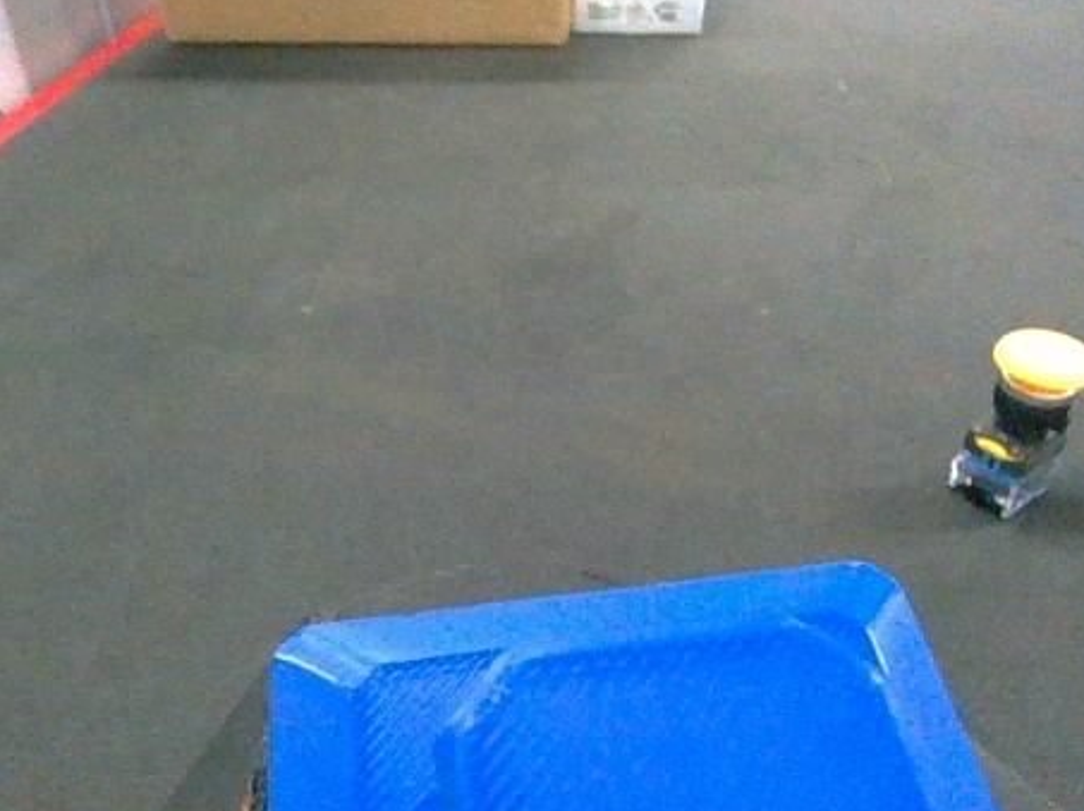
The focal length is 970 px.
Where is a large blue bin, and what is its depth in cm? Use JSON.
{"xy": [711, 781], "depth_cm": 6.3}
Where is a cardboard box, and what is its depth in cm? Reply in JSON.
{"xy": [642, 10], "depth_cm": 104.1}
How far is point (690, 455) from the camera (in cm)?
48.4
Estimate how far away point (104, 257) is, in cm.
69.7
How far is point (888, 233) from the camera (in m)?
0.673
